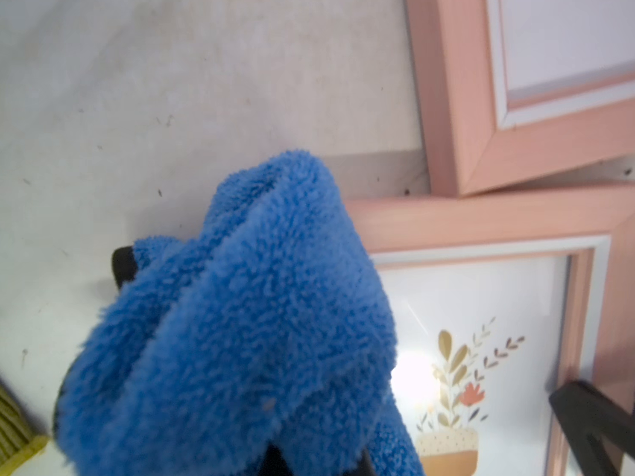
How far away from the viewer does the spot at pixel [49, 66] sit?
Options: 2.6 inches | 6.2 inches | 4.0 inches | 9.5 inches
-> 4.0 inches
Can you tell how far the spot at pixel [203, 208] is from the camera?
Options: 4.4 inches | 7.2 inches | 11.6 inches
-> 4.4 inches
How much distance separates the camera from the spot at pixel [554, 218]?
Options: 6.8 inches | 11.3 inches | 18.9 inches | 4.1 inches
-> 4.1 inches
